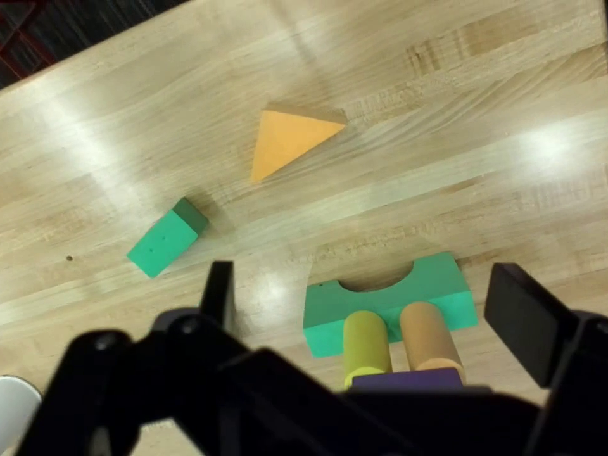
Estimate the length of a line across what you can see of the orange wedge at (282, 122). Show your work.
Actual size ≈ 5.2 cm
Edge pixels: (271, 104), (302, 155)
Apparent size = √((302 − 271)² + (155 − 104)²) = 60 px
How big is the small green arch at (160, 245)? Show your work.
Actual size ≈ 8.3 cm
Edge pixels: (139, 267), (198, 210)
Apparent size = √((198 − 139)² + (267 − 210)²) = 82 px
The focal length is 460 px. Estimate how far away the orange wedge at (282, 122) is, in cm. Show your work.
Depth = focal length × actual size ÷ apparent size = 460 × 5.2 ÷ 60 = 39.9 cm
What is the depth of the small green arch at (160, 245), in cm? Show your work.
Depth = focal length × actual size ÷ apparent size = 460 × 8.3 ÷ 82 = 46.6 cm
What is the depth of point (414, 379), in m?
0.34
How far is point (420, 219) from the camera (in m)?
0.46
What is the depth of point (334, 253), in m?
0.48
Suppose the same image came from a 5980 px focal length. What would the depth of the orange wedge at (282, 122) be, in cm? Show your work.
Depth = focal length × actual size ÷ apparent size = 5980 × 5.2 ÷ 60 = 518.3 cm
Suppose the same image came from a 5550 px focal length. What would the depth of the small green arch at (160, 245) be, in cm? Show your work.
Depth = focal length × actual size ÷ apparent size = 5550 × 8.3 ÷ 82 = 561.8 cm
